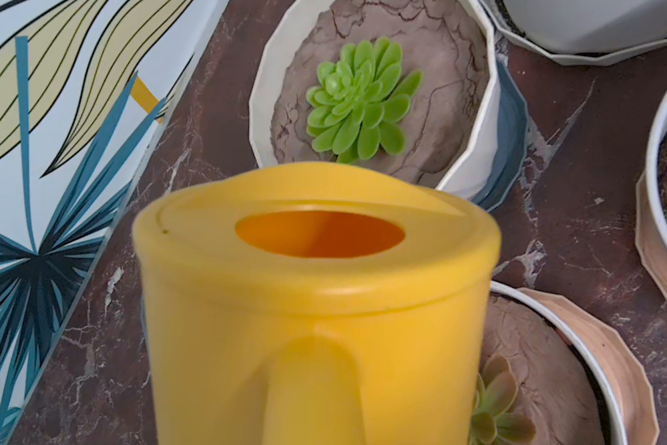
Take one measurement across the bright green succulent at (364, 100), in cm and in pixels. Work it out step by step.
Physical size ≈ 5.3 cm
Edge pixels: (310, 88), (408, 110)
Apparent size = √((408 − 310)² + (110 − 88)²) = 100 px
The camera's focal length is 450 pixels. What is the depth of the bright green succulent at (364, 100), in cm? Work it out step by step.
Depth = focal length × physical size ÷ apparent size = 450 × 5.3 ÷ 100 = 23.9 cm
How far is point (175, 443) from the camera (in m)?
0.105
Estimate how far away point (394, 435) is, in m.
0.095
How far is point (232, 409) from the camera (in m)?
0.091
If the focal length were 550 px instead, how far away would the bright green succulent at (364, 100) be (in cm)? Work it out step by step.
Depth = focal length × physical size ÷ apparent size = 550 × 5.3 ÷ 100 = 29.1 cm
